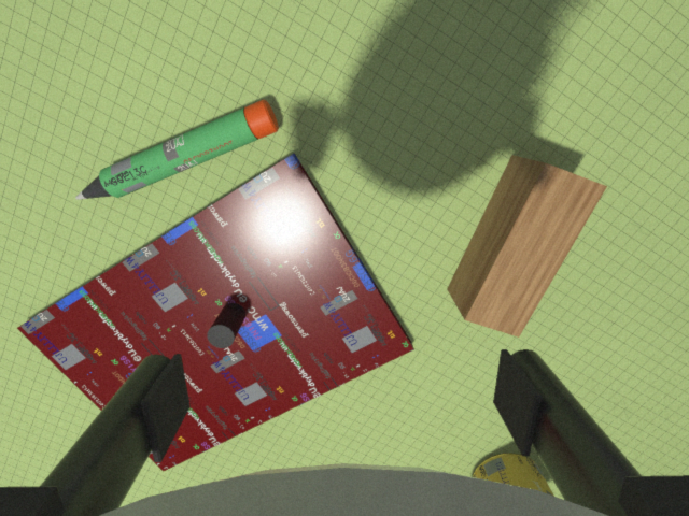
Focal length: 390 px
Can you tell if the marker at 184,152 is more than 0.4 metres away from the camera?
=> No
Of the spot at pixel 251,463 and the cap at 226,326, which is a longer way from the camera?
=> spot at pixel 251,463
